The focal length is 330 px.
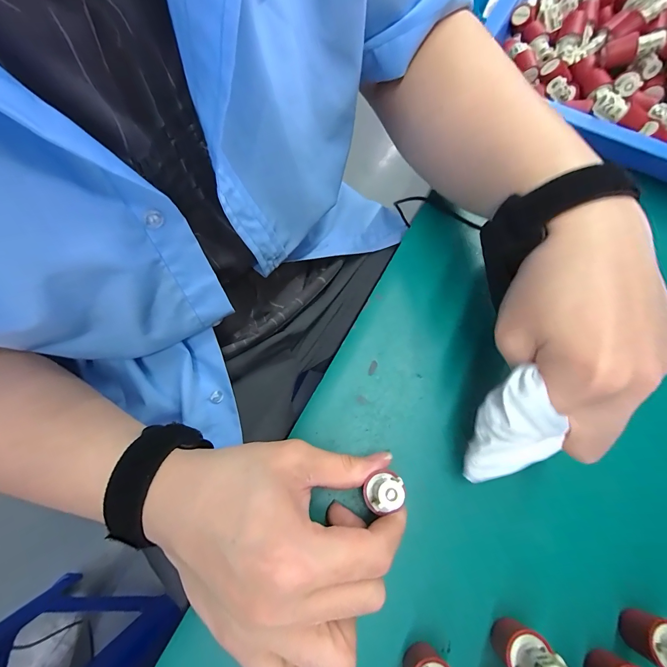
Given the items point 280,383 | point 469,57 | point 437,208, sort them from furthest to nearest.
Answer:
1. point 280,383
2. point 437,208
3. point 469,57

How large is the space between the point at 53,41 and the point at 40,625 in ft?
3.506

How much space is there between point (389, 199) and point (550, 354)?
33.4cm

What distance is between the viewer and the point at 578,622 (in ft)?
0.622

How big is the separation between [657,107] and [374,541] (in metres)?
0.422

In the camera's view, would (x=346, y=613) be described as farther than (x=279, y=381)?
No

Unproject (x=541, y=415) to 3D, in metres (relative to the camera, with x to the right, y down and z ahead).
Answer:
(0.099, 0.039, 0.159)

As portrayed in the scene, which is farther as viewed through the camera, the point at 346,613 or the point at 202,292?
the point at 202,292

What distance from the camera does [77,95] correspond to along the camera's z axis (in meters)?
0.147

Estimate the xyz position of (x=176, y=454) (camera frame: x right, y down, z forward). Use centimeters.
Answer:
(-8.5, 6.6, 18.1)

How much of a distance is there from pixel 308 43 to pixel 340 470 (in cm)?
25.9

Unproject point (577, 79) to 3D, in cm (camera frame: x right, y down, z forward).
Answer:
(24.0, -24.9, 32.7)

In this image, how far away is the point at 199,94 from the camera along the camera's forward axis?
0.546 feet

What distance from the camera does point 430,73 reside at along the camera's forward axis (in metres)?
0.248

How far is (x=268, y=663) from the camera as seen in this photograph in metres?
0.158

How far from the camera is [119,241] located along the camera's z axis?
187mm

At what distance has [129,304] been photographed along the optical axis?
0.719 feet

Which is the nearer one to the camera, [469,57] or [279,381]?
[469,57]

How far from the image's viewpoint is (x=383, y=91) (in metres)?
0.273

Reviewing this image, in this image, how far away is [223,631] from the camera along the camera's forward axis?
0.524ft

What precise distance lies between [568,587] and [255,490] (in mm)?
202

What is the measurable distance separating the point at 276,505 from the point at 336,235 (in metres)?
0.295

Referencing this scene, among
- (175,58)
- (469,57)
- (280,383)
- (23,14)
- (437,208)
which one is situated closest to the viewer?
(23,14)
